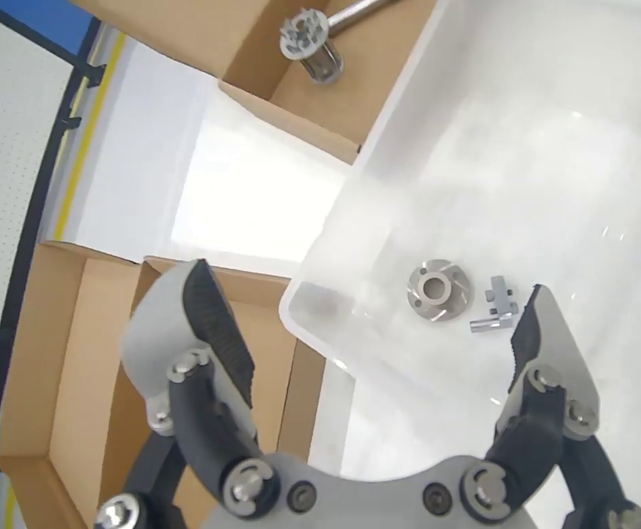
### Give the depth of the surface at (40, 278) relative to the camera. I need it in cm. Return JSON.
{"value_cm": 48.3}

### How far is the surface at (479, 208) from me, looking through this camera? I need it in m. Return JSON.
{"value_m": 0.281}

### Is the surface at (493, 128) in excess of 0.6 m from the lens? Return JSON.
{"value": false}

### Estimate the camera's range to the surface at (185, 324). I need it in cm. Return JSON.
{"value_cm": 9.1}

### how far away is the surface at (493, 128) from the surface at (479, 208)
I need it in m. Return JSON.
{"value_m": 0.077}

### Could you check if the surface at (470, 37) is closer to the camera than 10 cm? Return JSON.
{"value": false}

